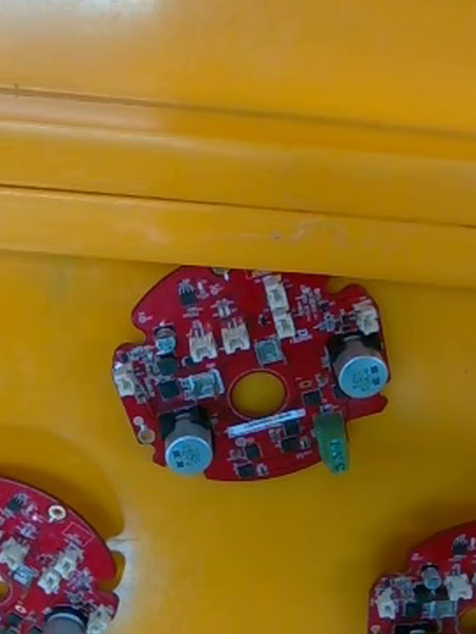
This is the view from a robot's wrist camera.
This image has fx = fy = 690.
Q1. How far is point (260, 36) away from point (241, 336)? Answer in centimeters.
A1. Close to 9.3 cm.

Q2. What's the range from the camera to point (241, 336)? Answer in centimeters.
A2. The camera is 22.5 cm from point (241, 336).

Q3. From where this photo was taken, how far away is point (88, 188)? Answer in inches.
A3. Around 6.3 in.

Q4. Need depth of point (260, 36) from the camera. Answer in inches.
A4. 8.3 in, roughly.

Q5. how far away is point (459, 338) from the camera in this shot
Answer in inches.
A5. Approximately 9.6 in.

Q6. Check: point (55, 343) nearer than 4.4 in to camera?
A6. no

